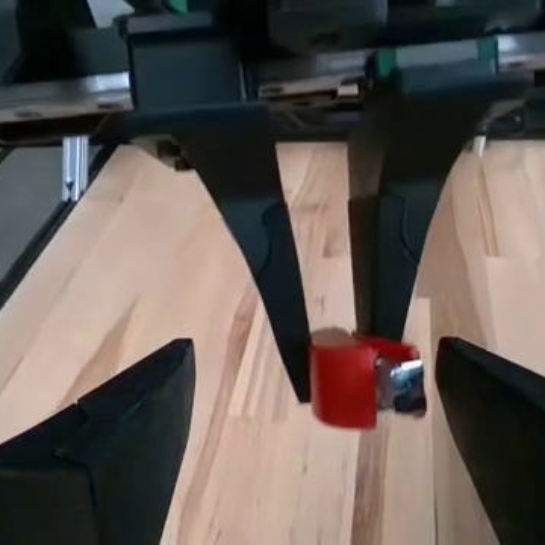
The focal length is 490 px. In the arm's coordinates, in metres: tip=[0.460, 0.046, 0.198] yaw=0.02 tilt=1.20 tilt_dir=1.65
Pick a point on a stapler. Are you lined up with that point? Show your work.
Stapler: pixel (351, 377)
Going straight down, the gripper lands at: (324, 357)
Gap right in the image ≈ 0.005 m
Gap up in the image ≈ -0.007 m
Image right, in the arm's axes = (cos(yaw), sin(yaw)) = (cos(0.02), sin(0.02)) = (1.000, 0.020)
Image up, in the arm's axes = (-sin(yaw), cos(yaw)) = (-0.020, 1.000)
Move = gap right × image right + gap up × image up = 0.005 × (1.000, 0.020) + (-0.007) × (-0.020, 1.000) = (0.005, -0.007) m
New position = tip + move = (0.460, 0.046) + (0.005, -0.007) = (0.465, 0.039) m
Length of the move = √(0.005² + (-0.007)²) = 0.009 m
Lined up (within 0.02 m)? 0.009 < 0.02, so yes
